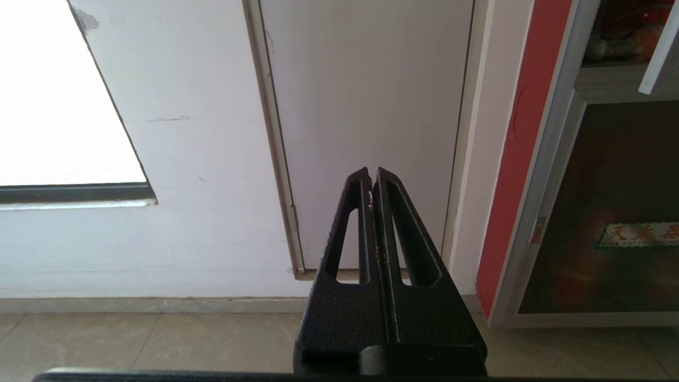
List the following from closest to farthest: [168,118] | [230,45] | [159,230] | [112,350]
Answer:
[230,45] < [168,118] < [159,230] < [112,350]

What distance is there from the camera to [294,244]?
1.28m

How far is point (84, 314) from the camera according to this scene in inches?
60.76

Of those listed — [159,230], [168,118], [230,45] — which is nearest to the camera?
[230,45]

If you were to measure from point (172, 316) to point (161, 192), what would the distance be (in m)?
0.64

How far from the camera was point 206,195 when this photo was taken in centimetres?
113.7

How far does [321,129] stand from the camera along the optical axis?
1020 mm

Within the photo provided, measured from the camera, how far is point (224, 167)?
1075 millimetres

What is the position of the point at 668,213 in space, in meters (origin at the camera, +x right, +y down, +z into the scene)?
(0.816, 0.057, 0.850)

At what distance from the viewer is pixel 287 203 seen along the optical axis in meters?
1.18

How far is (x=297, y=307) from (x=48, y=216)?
973 mm

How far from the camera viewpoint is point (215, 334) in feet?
4.53

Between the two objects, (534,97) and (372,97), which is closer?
(534,97)

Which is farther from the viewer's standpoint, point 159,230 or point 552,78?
point 159,230

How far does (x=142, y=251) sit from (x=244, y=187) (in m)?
0.54

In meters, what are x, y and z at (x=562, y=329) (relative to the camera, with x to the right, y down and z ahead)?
(0.805, 0.503, 1.238)

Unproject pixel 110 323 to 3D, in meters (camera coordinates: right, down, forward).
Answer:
(-0.985, 0.574, 1.481)

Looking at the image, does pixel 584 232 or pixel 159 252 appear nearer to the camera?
pixel 584 232

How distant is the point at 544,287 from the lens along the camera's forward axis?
3.360ft

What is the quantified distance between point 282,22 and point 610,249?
104.6 centimetres

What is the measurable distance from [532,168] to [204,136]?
2.878ft

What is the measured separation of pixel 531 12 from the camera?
78.3 cm

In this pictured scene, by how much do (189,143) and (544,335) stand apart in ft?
4.49
